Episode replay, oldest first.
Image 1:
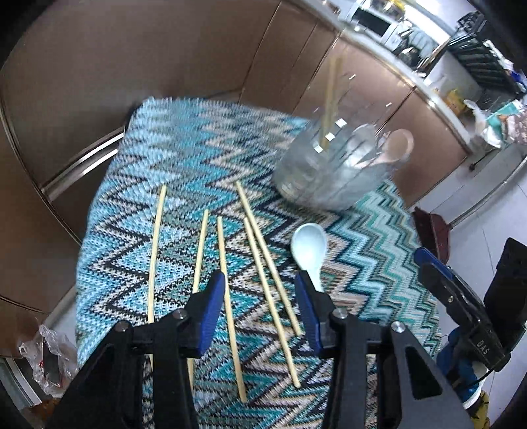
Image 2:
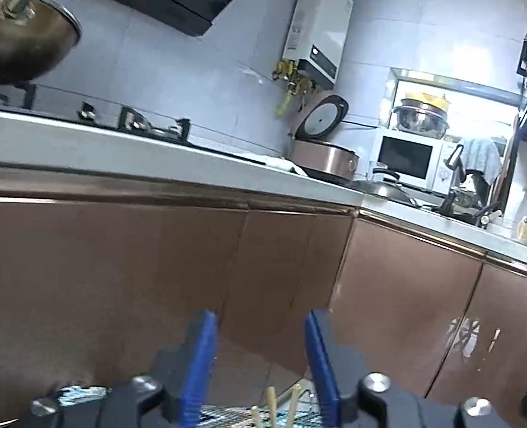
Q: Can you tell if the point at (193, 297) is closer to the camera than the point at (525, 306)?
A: yes
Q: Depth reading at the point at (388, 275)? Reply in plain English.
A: Maybe 1.046 m.
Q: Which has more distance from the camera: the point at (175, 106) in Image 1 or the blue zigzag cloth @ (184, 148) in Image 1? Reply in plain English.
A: The point at (175, 106) in Image 1 is further away.
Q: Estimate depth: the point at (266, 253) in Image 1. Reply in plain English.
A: 0.218 m.
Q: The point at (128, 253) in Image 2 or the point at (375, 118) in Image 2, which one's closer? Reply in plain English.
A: The point at (128, 253) in Image 2 is closest.
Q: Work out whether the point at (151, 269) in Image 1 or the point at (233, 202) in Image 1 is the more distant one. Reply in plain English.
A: I think the point at (233, 202) in Image 1.
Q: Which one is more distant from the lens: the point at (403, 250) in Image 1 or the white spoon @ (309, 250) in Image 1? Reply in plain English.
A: The point at (403, 250) in Image 1 is deeper.
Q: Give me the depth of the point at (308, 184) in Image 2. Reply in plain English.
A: That's 0.752 m.
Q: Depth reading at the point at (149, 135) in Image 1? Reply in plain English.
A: It's roughly 0.247 m from the lens.
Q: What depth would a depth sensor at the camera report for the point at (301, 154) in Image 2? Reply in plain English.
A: Estimated at 1.537 m.
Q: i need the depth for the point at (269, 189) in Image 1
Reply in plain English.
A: Looks like 0.269 m.
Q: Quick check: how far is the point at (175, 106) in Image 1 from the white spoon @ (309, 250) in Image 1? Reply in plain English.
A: Close to 0.323 m.
